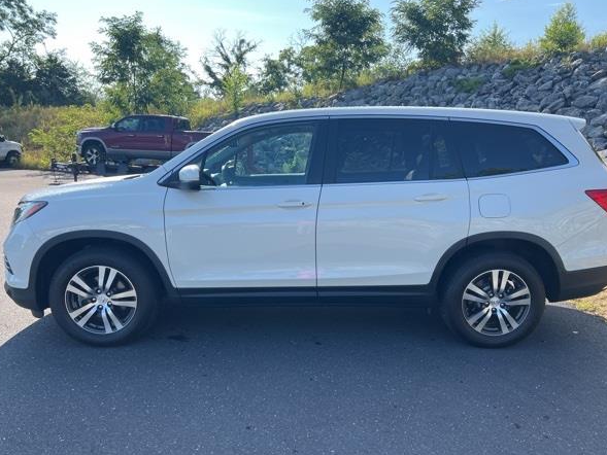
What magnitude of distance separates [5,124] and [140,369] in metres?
36.2

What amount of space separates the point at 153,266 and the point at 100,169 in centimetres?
579

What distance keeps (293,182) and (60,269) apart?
6.57 ft

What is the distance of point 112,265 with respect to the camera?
14.2 feet

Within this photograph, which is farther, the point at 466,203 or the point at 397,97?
the point at 397,97

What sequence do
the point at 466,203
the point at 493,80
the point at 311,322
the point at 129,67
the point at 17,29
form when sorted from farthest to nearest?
1. the point at 17,29
2. the point at 129,67
3. the point at 493,80
4. the point at 311,322
5. the point at 466,203

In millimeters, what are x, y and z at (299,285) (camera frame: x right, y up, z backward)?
(-33, -467, -4324)

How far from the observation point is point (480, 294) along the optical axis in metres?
4.34

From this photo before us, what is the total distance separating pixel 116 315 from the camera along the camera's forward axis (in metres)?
4.46

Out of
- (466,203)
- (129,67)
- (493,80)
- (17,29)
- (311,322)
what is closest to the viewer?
(466,203)

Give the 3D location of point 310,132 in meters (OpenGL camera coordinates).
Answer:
(0.06, 0.78, -4.42)

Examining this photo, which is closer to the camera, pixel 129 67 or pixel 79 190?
pixel 79 190

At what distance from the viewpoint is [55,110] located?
35.8 m

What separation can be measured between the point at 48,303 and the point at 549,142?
14.1 feet

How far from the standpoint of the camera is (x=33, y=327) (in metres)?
4.87

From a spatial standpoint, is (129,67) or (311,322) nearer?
(311,322)

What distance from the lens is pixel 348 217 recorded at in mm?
4195

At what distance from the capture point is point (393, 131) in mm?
4387

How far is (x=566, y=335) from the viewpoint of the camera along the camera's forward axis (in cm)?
468

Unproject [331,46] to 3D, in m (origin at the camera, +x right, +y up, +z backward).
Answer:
(1.25, 8.12, -24.31)

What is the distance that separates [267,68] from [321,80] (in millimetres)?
26194

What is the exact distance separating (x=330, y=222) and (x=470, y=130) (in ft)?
4.59

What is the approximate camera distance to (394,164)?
433 centimetres
